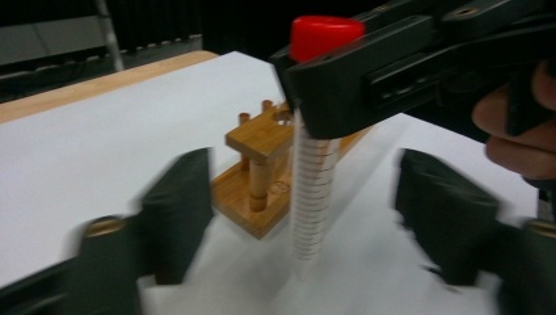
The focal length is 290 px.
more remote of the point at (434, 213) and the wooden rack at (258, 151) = the wooden rack at (258, 151)
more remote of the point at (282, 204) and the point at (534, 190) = the point at (534, 190)
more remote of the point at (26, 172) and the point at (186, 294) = the point at (26, 172)
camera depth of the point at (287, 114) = 8.3 inches
